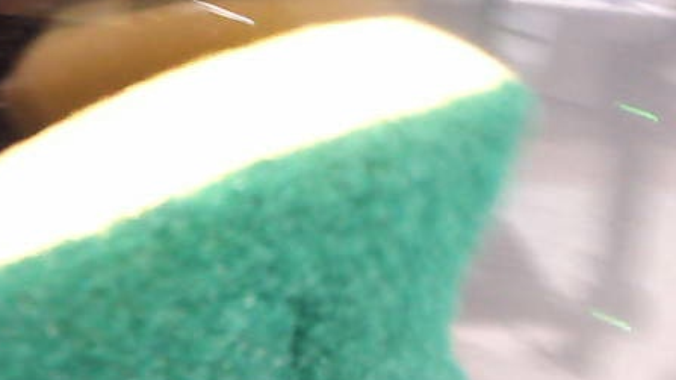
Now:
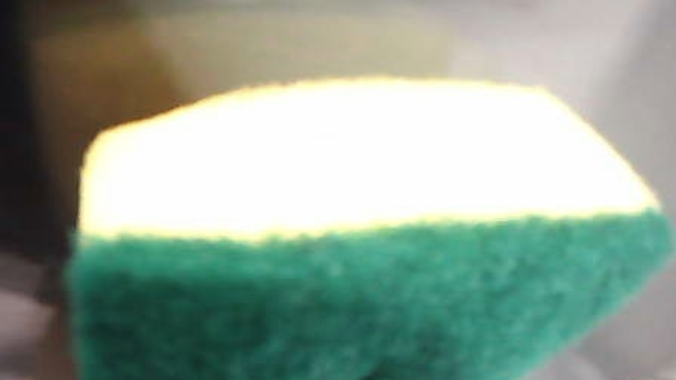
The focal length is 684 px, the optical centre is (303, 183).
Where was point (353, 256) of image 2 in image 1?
moved
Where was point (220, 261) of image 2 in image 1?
moved
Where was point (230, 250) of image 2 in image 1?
moved
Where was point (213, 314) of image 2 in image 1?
moved
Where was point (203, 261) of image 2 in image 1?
moved
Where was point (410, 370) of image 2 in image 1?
moved
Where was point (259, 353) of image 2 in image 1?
moved
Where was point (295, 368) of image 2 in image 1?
moved
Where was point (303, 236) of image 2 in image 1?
moved
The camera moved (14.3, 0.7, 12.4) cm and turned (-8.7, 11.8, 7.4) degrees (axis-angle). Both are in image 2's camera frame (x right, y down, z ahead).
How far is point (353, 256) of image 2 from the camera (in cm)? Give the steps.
In image 1: it moved, so can't triangulate
Depth by eye ≈ 8.0 cm
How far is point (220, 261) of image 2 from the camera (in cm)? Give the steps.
In image 1: it moved, so can't triangulate
Depth by eye ≈ 7.7 cm
